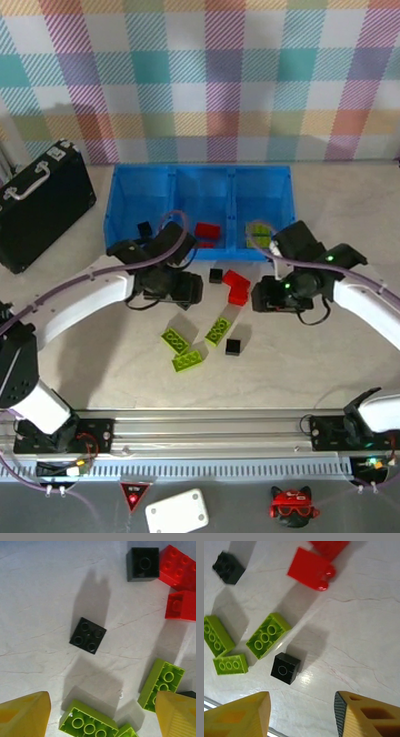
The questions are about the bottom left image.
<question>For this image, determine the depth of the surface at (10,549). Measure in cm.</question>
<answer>approx. 17.1cm</answer>
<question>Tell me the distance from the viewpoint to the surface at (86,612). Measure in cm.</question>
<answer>approx. 19.0cm</answer>
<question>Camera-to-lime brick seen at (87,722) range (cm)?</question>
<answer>approx. 18.4cm</answer>
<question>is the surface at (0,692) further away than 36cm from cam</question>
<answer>no</answer>
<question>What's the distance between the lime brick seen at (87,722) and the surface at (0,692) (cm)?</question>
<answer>approx. 10.6cm</answer>
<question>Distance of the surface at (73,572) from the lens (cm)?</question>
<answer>approx. 18.3cm</answer>
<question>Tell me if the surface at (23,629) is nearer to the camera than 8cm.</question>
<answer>no</answer>
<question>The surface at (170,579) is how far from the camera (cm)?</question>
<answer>approx. 18.5cm</answer>
